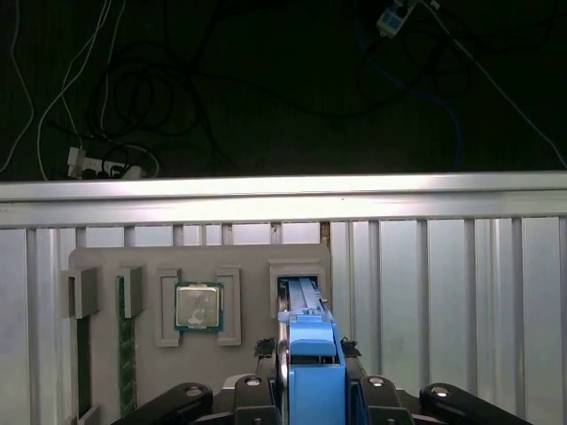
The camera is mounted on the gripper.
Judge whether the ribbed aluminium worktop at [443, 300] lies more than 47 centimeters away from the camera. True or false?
false
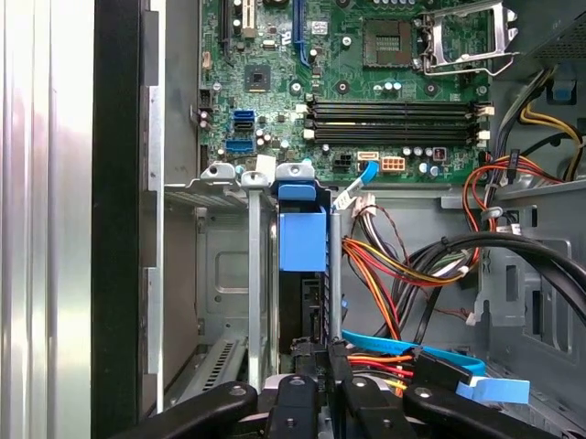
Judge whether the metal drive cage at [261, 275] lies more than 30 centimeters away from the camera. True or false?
false
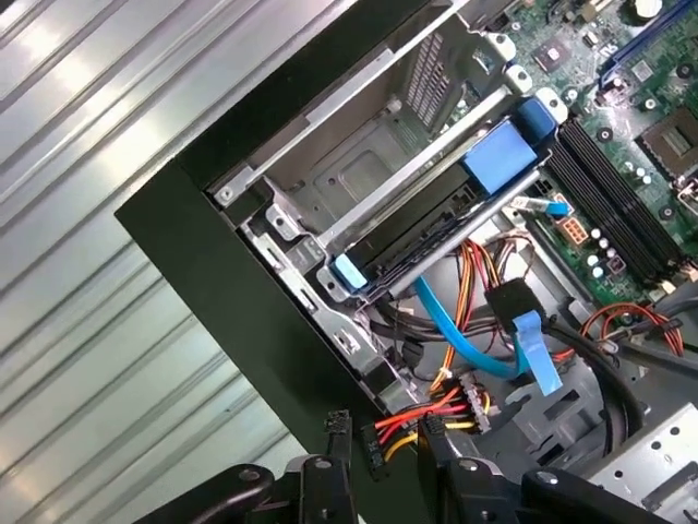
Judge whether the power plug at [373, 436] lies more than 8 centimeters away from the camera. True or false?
true
